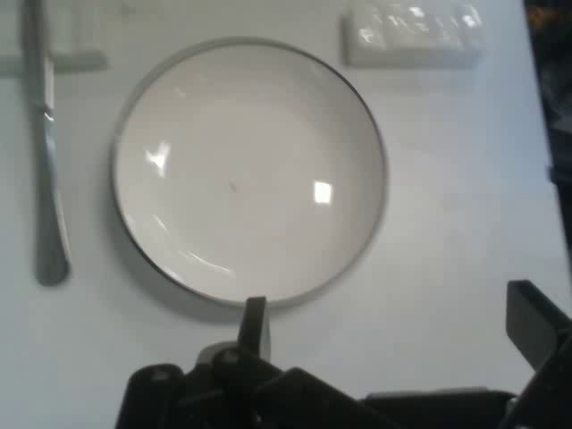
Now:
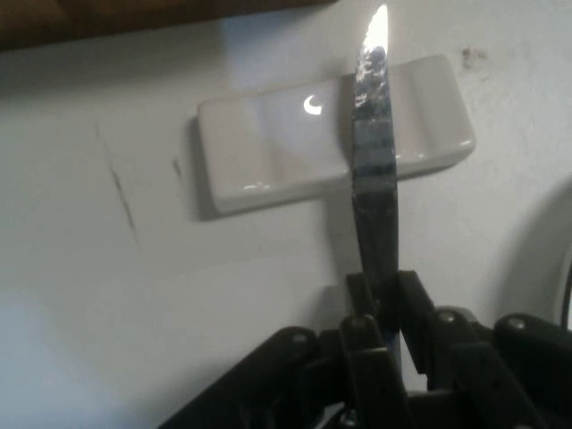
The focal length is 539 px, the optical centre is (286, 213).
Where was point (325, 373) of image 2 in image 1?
out of view
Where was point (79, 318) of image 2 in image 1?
out of view
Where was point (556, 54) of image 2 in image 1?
[198, 37]
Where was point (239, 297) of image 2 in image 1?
out of view
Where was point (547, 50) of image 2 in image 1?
[194, 34]
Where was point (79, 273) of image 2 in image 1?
out of view
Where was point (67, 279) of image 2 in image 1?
out of view
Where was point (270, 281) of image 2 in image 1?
[2, 131]
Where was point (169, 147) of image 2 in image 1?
out of view
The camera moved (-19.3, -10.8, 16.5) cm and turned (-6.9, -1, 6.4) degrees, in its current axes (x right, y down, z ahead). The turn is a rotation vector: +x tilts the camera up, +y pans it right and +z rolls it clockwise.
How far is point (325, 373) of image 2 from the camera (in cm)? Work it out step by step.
In image 1: out of view, so can't triangulate
Depth ≈ 13.0 cm
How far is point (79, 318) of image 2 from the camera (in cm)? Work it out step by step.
In image 1: out of view, so can't triangulate
Depth ≈ 20.7 cm
